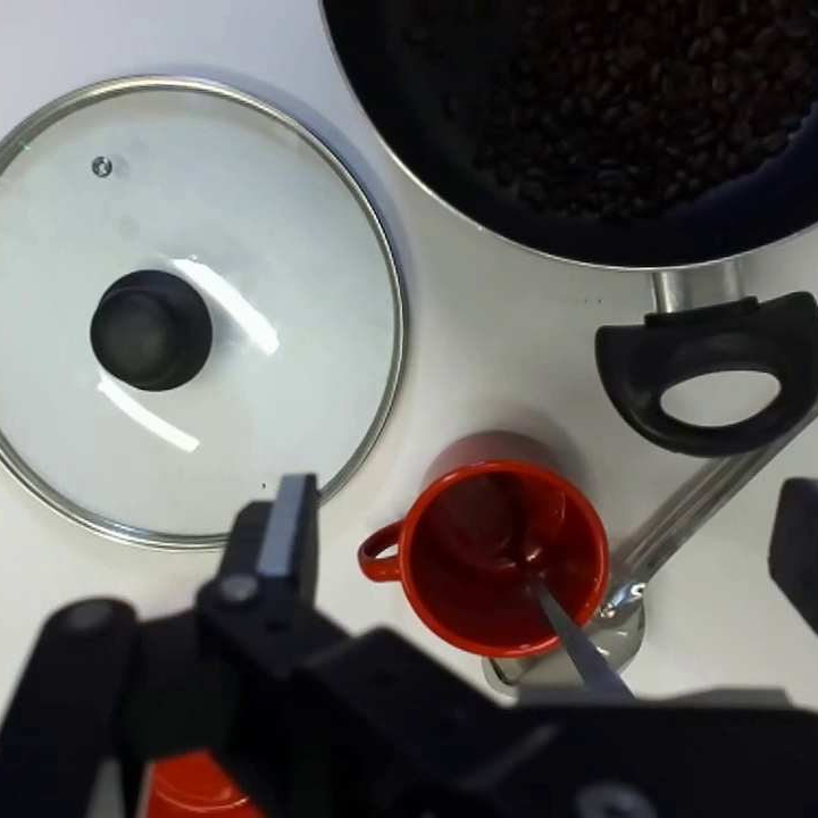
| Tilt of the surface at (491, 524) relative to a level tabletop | 2 degrees |
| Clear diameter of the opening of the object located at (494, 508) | 8.6 centimetres |
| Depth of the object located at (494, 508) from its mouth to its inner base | 7.4 centimetres |
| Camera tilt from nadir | 13 degrees |
